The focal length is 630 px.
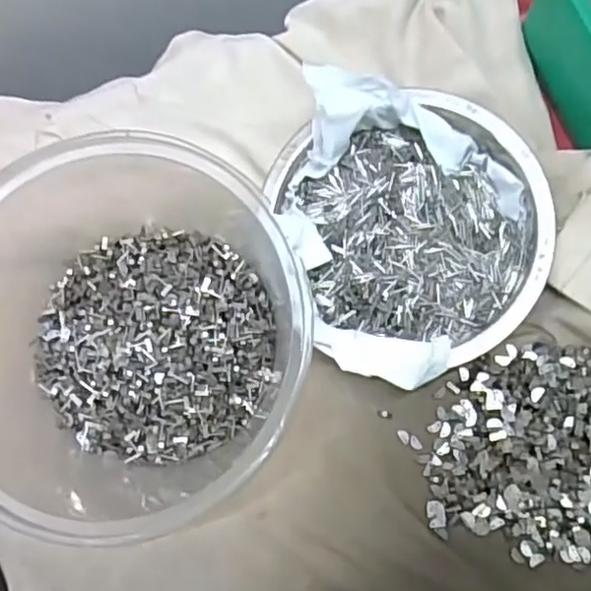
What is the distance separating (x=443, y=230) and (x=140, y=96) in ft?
0.559

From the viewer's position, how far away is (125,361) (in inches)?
10.36

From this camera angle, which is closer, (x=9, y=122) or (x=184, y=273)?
(x=184, y=273)

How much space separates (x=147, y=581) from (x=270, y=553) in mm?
53

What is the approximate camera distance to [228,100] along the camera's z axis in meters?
0.315

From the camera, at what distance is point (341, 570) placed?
0.262 metres

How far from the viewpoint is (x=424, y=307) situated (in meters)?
0.276

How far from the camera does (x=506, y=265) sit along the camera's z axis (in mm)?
279

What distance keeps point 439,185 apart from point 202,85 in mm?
132

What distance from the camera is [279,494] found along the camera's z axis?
270 millimetres

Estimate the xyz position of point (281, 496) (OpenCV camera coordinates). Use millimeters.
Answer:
(-6, 86, 270)

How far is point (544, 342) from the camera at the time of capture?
0.270 m

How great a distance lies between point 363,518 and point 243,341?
0.297ft

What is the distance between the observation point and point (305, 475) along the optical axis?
27.1 cm

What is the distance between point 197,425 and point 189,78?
17.6 cm

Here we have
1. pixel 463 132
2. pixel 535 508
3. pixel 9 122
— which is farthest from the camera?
pixel 9 122

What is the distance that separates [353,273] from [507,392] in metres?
0.083

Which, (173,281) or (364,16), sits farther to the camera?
(364,16)

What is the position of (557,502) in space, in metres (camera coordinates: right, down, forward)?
(0.107, 0.084, 0.257)

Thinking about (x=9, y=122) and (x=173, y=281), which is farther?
(x=9, y=122)

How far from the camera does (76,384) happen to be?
10.61 inches

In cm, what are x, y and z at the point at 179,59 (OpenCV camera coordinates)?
(-6.1, -12.4, 33.0)

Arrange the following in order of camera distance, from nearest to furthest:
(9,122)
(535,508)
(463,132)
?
(535,508)
(463,132)
(9,122)
